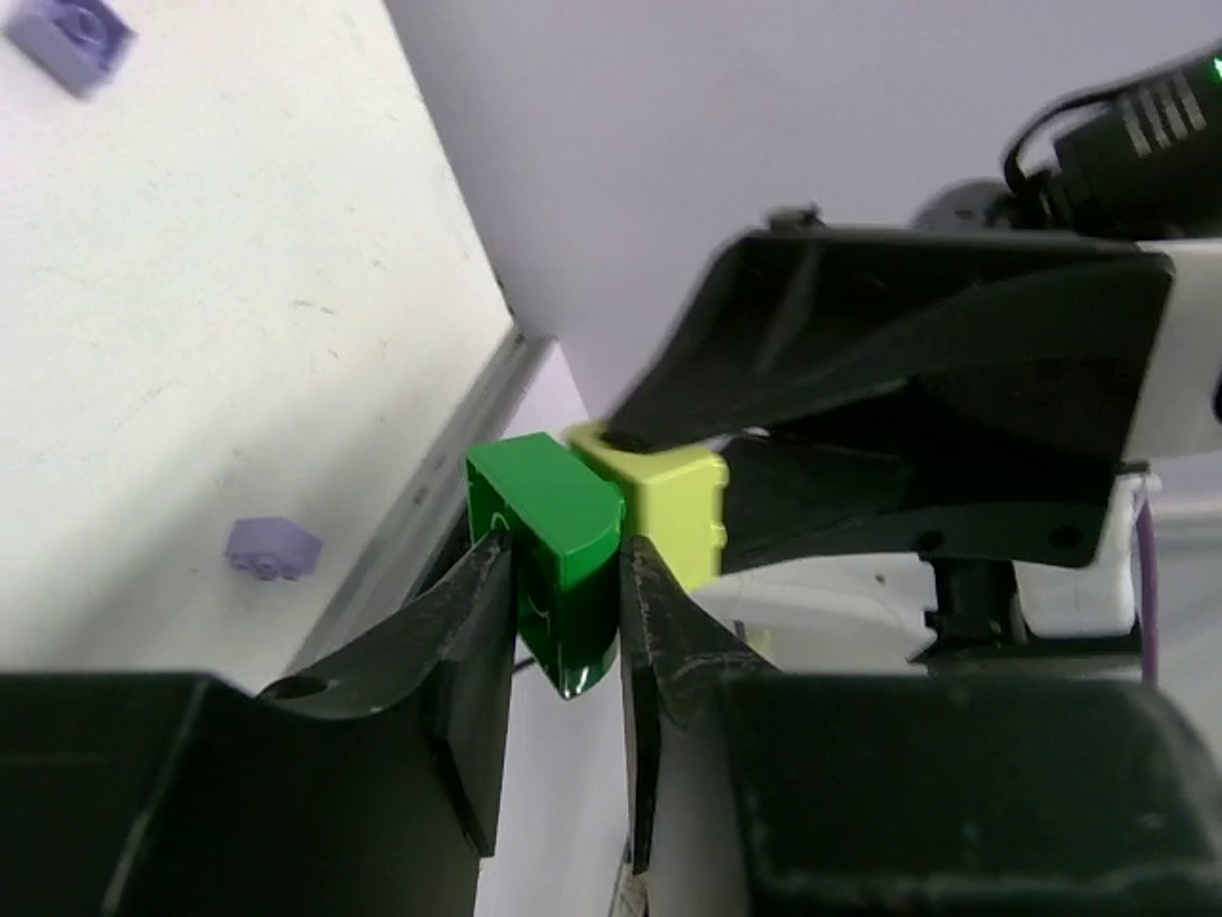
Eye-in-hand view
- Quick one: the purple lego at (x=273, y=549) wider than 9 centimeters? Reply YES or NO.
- NO.
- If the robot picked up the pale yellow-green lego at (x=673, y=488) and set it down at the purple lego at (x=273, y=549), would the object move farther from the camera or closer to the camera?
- Farther.
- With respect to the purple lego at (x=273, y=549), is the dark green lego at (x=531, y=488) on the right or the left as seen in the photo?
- Right.
